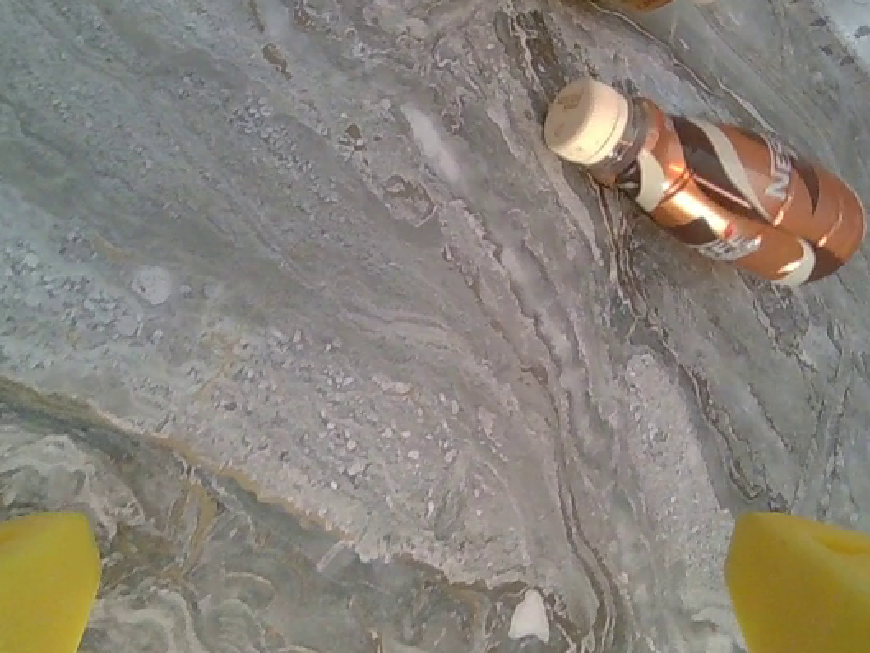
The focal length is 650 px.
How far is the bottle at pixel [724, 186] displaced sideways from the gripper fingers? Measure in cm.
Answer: right by 13.0
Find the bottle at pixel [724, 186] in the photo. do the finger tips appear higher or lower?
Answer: lower
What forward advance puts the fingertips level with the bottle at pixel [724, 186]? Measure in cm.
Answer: 19.4
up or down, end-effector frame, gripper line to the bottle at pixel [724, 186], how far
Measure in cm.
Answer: up by 0.2
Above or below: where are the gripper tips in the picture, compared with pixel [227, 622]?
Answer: above
